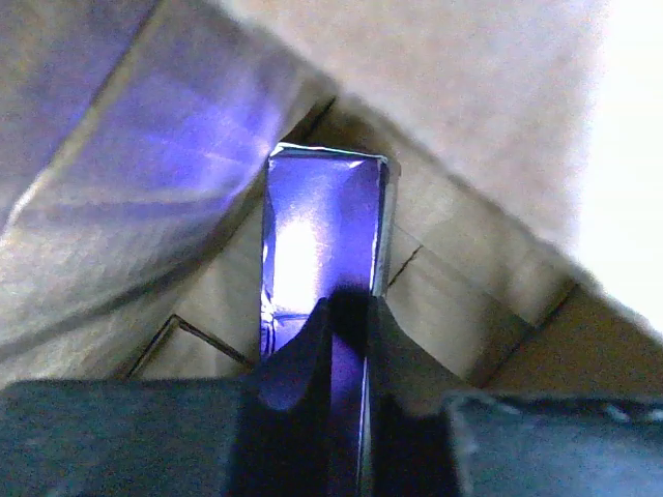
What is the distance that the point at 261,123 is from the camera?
7.96 inches

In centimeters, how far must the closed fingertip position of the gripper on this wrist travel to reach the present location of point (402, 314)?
8.8

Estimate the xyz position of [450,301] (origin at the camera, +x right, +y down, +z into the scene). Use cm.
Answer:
(6.3, 2.8, 23.3)

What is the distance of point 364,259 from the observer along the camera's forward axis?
0.444ft

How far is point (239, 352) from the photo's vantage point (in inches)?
8.67

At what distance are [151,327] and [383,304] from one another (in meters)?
0.137

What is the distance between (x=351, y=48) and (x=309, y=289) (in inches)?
4.73

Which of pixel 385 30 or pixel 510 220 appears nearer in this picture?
pixel 385 30

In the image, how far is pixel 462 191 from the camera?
22.1 centimetres

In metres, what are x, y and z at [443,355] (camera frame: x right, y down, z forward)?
(0.061, 0.058, 0.239)

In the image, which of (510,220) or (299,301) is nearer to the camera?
(299,301)

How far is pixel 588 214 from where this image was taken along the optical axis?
0.236 metres

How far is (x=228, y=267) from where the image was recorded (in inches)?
8.29

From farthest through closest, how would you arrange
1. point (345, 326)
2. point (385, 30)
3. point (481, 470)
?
point (385, 30)
point (345, 326)
point (481, 470)

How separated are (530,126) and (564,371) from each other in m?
0.123

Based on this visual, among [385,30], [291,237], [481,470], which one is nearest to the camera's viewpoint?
[481,470]

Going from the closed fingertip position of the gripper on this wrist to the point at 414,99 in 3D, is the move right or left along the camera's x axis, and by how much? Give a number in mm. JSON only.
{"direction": "right", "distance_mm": 32}

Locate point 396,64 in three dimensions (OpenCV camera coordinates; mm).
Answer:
(30, -84, 203)

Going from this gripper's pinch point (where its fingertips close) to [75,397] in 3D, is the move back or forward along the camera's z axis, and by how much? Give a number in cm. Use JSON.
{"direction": "back", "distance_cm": 11.4}

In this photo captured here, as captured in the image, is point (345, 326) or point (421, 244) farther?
point (421, 244)

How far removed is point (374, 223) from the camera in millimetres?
134

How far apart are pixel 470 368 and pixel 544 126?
133mm

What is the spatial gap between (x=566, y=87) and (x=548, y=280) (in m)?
0.101

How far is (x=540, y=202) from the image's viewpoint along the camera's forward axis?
230mm

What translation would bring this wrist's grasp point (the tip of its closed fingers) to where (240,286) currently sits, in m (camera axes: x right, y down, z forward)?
(-0.050, -0.002, 0.064)

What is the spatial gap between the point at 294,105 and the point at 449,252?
0.105m

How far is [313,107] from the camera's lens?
0.203m
